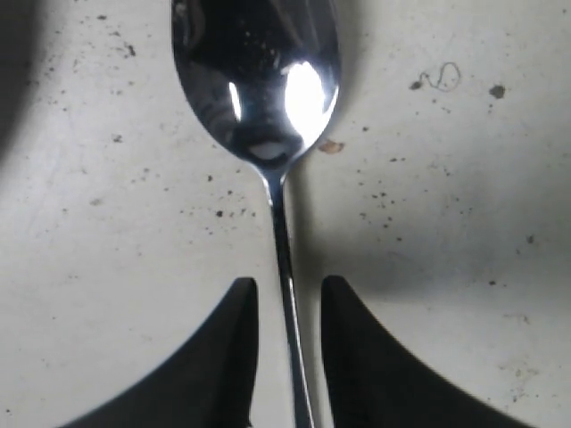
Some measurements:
I can touch the spoon with my fingertips by moving 0.3in left, 2.5in up and 0.2in forward.
